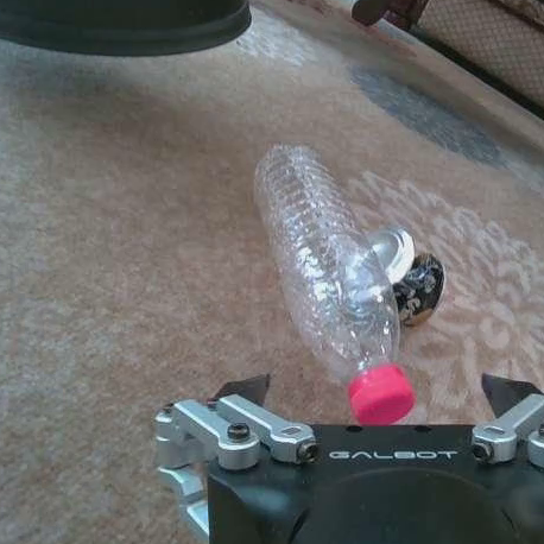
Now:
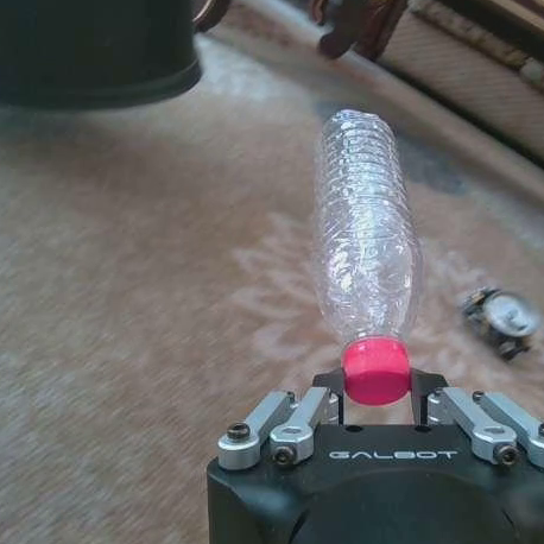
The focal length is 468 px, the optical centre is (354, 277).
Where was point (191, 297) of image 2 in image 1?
[234, 255]
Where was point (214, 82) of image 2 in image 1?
[249, 44]
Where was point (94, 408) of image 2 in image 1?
[141, 358]
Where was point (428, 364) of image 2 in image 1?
[473, 332]
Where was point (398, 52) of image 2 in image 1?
[433, 20]
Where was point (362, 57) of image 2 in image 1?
[396, 26]
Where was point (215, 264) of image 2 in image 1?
[256, 223]
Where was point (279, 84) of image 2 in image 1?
[314, 49]
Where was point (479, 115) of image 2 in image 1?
[516, 87]
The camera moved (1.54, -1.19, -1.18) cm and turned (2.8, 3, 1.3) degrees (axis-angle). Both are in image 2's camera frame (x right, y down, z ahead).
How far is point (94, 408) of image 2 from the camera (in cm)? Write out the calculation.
Same point in image 1: (141, 358)
Lens distortion: small
Corrected for the turn = (141, 358) rotated by (-2.8, -3, -1.3) degrees = (111, 389)
Shift in y = 389 - 408 = -19 px
Pixels from centre = 389 - 277 = 112 px
Depth = (focal length × move down - pixels from centre × move ahead) / shift = (468 × (-1.19) - 112 × (-1.18)) / (-19) = (-556.92 - (-132.16)) / (-19) = -424.76 / (-19) = 22.4 cm
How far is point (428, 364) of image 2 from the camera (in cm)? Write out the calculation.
Same point in image 1: (473, 332)
Lens distortion: small
Corrected for the turn = (473, 332) rotated by (-2.8, -3, -1.3) degrees = (449, 352)
Shift in x = 449 - 428 = 21 px
Pixels from centre = 449 - 354 = 95 px
Depth = (focal length × move right - pixels from centre × move ahead) / shift = (468 × 1.54 - 95 × (-1.18)) / 21 = (720.72 - (-112.1)) / 21 = 832.82 / 21 = 39.7 cm
